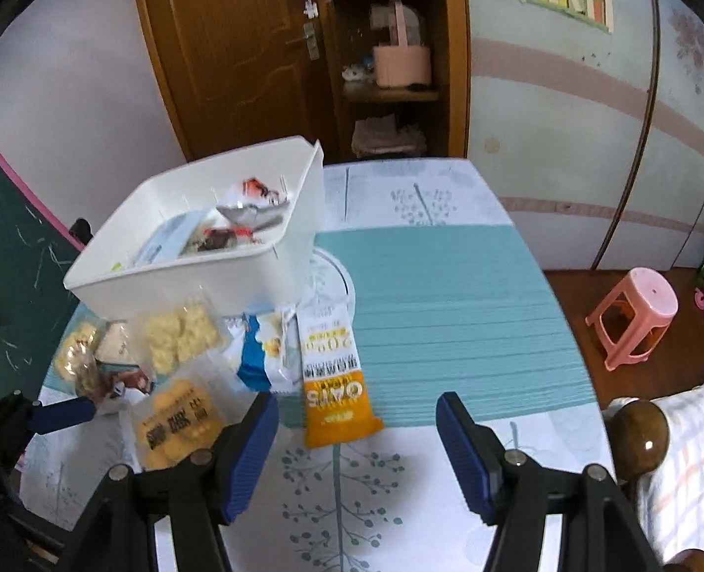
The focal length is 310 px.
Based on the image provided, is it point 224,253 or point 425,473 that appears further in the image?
point 224,253

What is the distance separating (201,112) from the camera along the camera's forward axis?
1227 mm

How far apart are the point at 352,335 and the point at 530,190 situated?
962 mm

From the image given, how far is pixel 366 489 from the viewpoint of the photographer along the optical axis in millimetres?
161

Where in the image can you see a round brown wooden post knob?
[641, 437]

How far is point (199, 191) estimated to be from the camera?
42.0 cm

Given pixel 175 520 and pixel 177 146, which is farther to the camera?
pixel 177 146

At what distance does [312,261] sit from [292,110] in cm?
128.5

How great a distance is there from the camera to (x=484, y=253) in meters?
0.297

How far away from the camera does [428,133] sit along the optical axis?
3.169ft

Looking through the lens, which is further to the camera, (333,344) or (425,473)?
(333,344)

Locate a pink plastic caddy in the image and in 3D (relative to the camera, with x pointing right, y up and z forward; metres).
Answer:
[402,66], at (0.147, 0.678, 0.738)

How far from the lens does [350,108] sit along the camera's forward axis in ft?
4.087

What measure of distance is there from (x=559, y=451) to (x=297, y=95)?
60.07 inches

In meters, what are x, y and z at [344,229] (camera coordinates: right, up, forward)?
(-0.009, 0.066, 0.351)

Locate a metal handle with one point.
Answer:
[312,40]

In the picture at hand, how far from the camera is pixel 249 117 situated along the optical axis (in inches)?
50.45

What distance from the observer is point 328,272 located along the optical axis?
30.4 centimetres

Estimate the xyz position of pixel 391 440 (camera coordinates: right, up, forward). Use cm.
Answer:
(2.7, -10.3, 18.2)

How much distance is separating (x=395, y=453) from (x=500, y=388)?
91 millimetres
